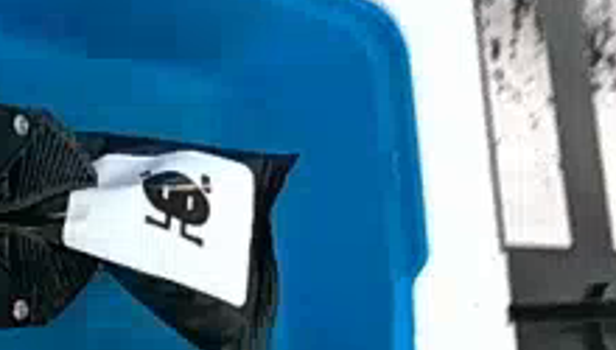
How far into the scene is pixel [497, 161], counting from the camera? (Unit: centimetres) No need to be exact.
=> Roughly 186 cm.
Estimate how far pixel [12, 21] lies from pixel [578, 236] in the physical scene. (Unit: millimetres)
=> They're about 2151 mm apart.
